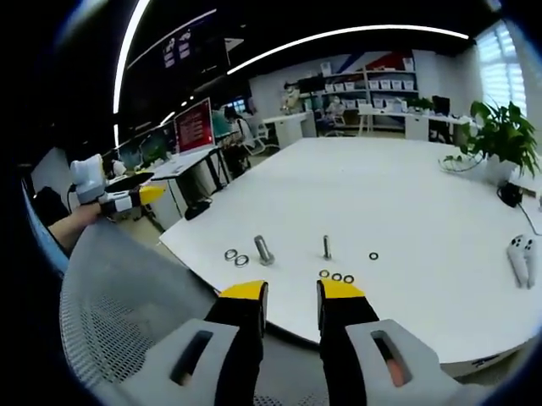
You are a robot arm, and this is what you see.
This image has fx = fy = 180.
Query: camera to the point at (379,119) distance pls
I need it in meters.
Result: It's roughly 4.211 m from the lens.
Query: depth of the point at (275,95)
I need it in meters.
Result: Around 5.544 m.
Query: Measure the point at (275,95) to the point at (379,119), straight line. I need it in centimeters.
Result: Somewhere around 361.8 cm.
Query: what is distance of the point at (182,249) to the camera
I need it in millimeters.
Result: That's 461 mm.
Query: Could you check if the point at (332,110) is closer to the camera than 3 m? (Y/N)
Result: N
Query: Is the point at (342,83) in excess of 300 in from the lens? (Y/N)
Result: N
